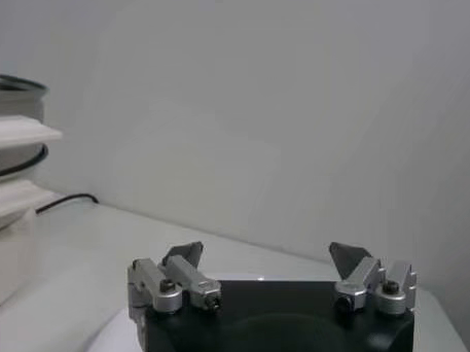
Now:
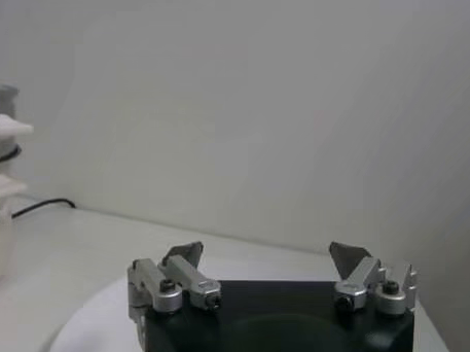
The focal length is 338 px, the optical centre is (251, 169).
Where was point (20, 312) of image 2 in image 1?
[42, 323]
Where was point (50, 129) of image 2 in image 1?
[76, 122]
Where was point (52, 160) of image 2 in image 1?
[77, 153]
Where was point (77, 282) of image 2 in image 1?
[100, 290]
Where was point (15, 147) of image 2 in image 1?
[42, 147]
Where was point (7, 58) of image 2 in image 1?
[35, 47]
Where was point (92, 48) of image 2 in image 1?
[120, 41]
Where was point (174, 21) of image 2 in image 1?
[207, 15]
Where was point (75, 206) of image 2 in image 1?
[98, 202]
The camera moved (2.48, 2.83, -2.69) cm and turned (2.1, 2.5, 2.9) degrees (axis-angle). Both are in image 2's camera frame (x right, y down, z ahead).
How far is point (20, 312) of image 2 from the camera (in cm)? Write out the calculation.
In image 1: (42, 323)
Lens distortion: small
Without the rotation = (42, 323) rotated by (-2.1, -2.5, -2.9) degrees = (26, 354)
Parallax in y = 354 - 312 = 42 px
Pixels from centre = 354 - 169 = 185 px
Depth = (focal length * move down - pixels from centre * move ahead) / parallax = (338 * 2.83 - 185 * (-2.69)) / 42 = (956.54 - (-497.65)) / 42 = 1454.19 / 42 = 34.6 cm
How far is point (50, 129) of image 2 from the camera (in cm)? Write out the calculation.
In image 1: (76, 122)
Lens distortion: small
Without the rotation = (76, 122) rotated by (-2.1, -2.5, -2.9) degrees = (56, 143)
Parallax in y = 143 - 129 = 14 px
Pixels from centre = 143 - 169 = -26 px
Depth = (focal length * move down - pixels from centre * move ahead) / parallax = (338 * 2.83 - (-26) * (-2.69)) / 14 = (956.54 - 69.94) / 14 = 886.6 / 14 = 63.3 cm
